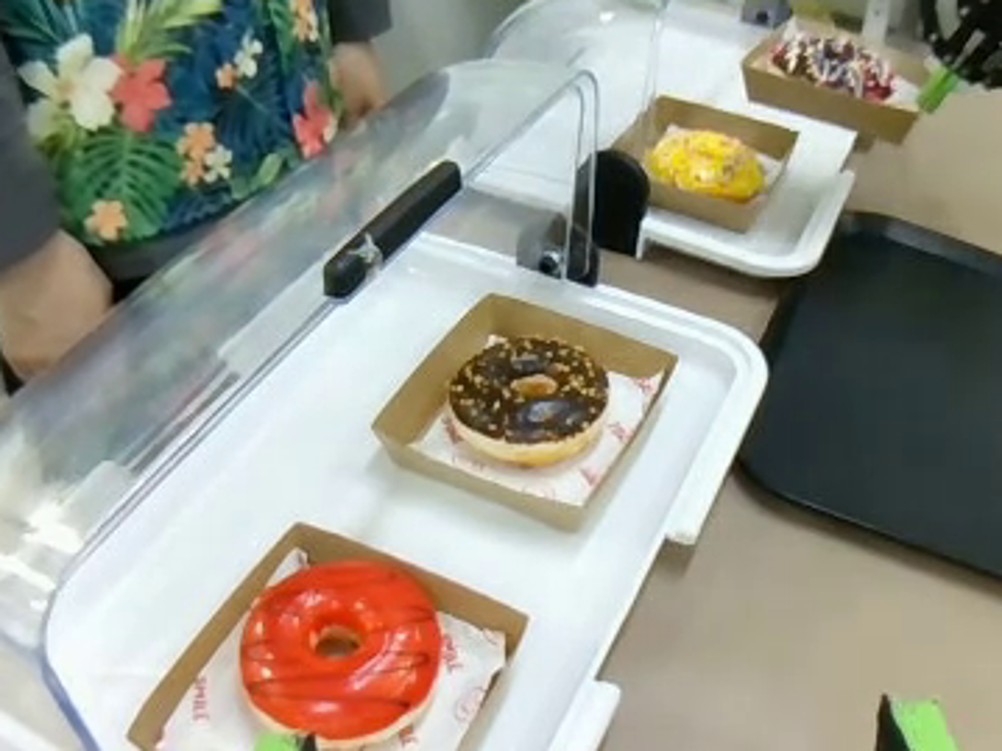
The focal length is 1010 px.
Query: Suppose the black tray located at (944, 409) gets flicked horizontally so it leaves the picture as soon as possible. Does it go right or left?
Result: right
Query: With pixel columns counted from the left edge, is the centre column minus the red-glazed donut's column positive or negative?
Result: positive
